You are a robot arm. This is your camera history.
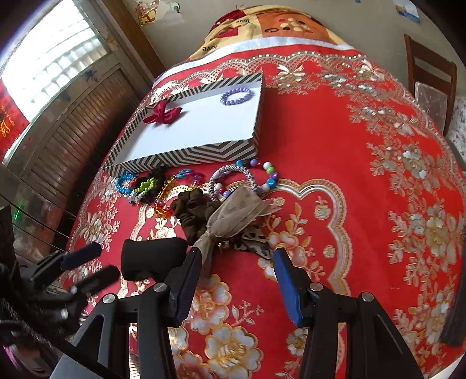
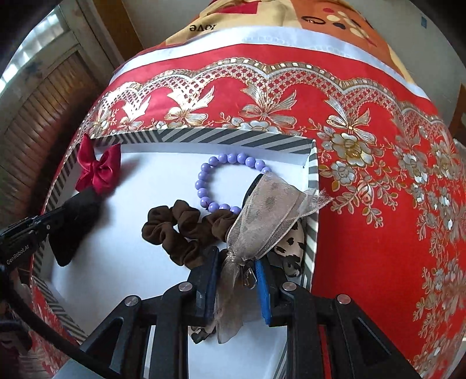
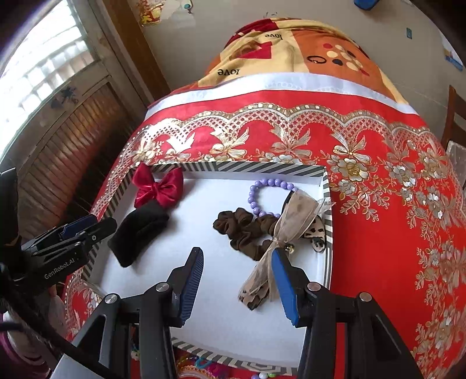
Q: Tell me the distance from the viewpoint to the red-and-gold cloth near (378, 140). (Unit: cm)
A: 22.9 centimetres
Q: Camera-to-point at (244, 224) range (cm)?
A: 20.0 centimetres
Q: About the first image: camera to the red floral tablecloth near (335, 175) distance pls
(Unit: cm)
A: 18.2 centimetres
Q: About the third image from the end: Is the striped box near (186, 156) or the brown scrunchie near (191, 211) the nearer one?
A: The brown scrunchie
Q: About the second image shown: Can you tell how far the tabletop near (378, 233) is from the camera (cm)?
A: 12.3 centimetres
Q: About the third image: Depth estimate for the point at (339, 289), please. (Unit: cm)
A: 15.5 centimetres
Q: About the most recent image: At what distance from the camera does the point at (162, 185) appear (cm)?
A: 26.6 centimetres
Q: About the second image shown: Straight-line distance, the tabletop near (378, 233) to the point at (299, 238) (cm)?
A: 9.2 centimetres
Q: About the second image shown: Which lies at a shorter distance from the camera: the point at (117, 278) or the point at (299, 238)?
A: The point at (299, 238)
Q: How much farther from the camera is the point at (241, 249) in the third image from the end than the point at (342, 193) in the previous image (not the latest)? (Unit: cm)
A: 3.2 centimetres
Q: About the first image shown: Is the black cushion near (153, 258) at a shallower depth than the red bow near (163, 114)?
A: Yes
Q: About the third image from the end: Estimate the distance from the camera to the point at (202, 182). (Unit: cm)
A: 23.8 centimetres
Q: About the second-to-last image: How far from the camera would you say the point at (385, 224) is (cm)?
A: 12.4 centimetres
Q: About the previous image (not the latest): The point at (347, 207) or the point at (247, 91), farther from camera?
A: The point at (247, 91)
